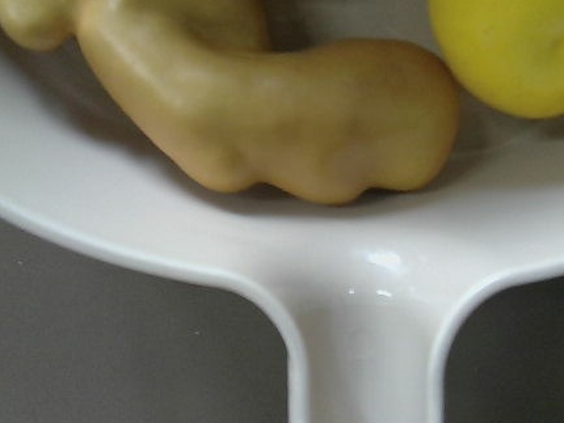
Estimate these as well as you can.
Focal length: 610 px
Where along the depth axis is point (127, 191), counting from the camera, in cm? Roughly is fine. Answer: 14
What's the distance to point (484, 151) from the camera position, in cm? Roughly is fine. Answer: 15
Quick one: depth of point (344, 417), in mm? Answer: 116
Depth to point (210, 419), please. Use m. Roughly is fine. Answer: 0.20
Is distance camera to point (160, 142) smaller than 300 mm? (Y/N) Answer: Y.
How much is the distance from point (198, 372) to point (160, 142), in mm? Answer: 92
